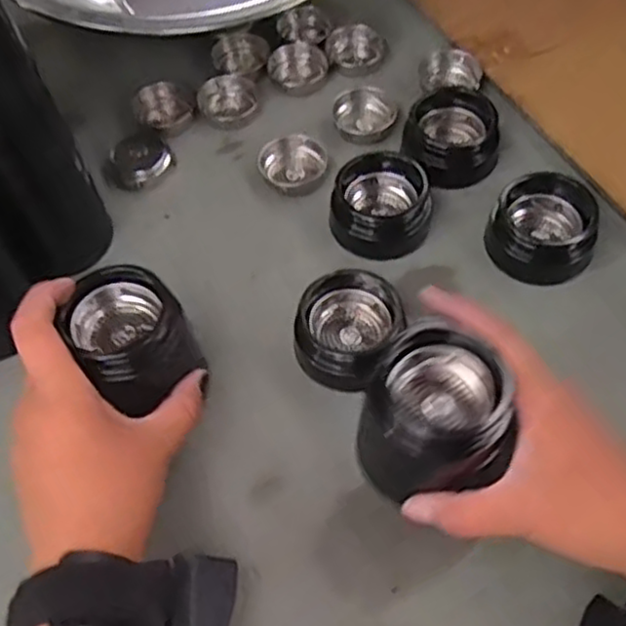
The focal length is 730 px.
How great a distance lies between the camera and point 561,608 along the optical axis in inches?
13.10

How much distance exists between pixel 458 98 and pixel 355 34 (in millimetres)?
115

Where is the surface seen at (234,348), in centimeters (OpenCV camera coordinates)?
(-4.5, 2.0, 41.7)

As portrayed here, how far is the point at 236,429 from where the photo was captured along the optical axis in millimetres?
390

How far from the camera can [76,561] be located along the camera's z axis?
0.293m

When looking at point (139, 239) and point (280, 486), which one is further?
point (139, 239)

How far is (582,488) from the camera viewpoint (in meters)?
0.303

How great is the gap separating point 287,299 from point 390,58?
0.234m

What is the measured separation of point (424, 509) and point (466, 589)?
0.052m

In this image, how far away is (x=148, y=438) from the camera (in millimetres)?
332

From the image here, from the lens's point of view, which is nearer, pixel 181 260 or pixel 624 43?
pixel 181 260

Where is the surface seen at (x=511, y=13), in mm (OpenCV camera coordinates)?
(153, -231, 561)

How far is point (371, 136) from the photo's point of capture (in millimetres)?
499

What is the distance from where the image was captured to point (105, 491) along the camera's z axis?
312 millimetres

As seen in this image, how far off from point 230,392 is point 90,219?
0.473ft

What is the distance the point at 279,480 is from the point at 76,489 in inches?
4.12

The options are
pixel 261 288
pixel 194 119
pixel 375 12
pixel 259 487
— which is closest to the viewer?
pixel 259 487

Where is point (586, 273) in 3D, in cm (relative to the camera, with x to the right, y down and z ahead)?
(16.3, -2.4, 43.2)

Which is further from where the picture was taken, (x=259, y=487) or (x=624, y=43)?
(x=624, y=43)

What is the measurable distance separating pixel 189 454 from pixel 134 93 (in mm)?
276

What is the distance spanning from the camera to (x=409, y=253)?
1.486 ft

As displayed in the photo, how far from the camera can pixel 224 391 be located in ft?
1.318

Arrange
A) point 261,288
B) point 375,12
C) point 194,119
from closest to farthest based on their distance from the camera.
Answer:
point 261,288 → point 194,119 → point 375,12
